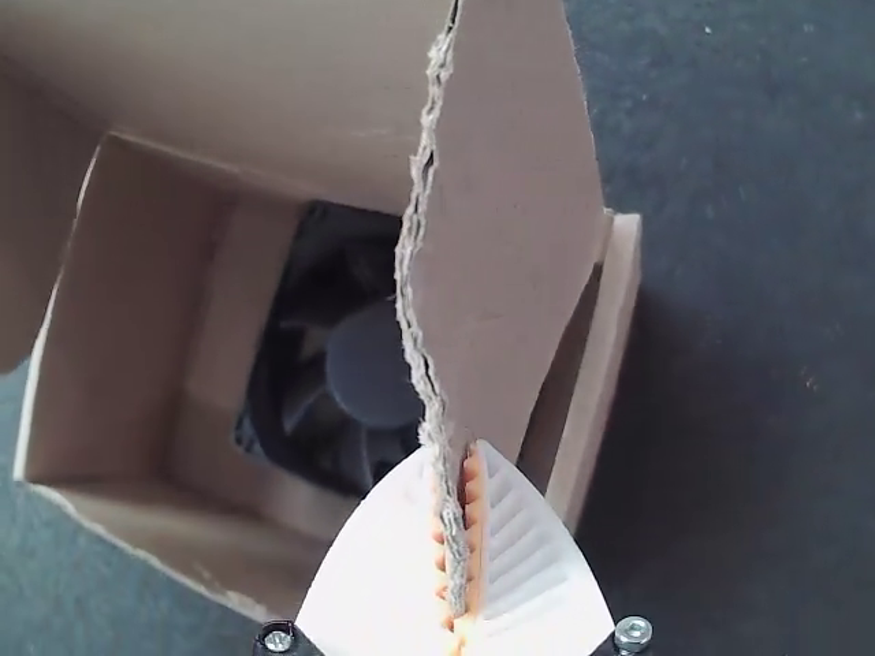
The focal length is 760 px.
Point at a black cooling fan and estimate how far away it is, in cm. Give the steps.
Position in the image: (332, 410)
Endpoints: (314, 481), (389, 216)
Size in pixels = √((389 - 314)² + (481 - 216)²) = 275 px
Real size ≈ 9.7 cm
Depth = focal length · real size / size in pixels = 760 · 9.7 / 275 = 26.8 cm
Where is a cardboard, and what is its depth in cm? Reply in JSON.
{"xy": [146, 362], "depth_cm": 27.1}
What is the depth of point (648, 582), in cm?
24.4
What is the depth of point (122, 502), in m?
0.241
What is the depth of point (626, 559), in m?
0.248
